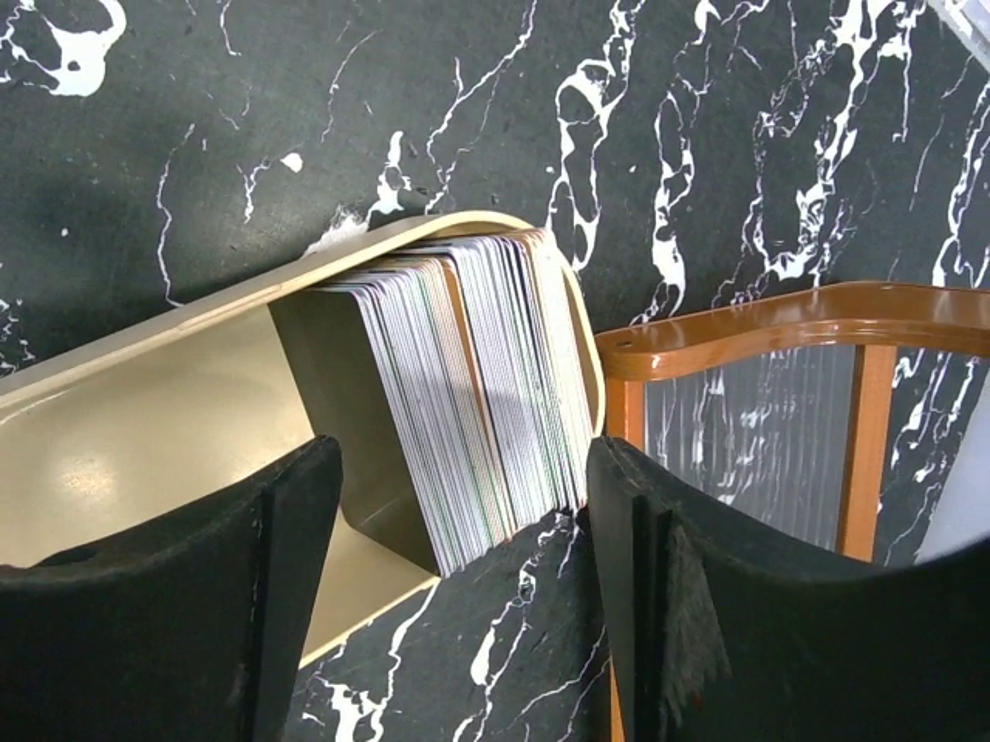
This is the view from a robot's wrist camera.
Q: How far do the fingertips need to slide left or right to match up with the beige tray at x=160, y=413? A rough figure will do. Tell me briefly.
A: Just about 90 mm to the left.
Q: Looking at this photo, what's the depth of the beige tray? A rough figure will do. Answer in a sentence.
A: I'd say 177 mm.
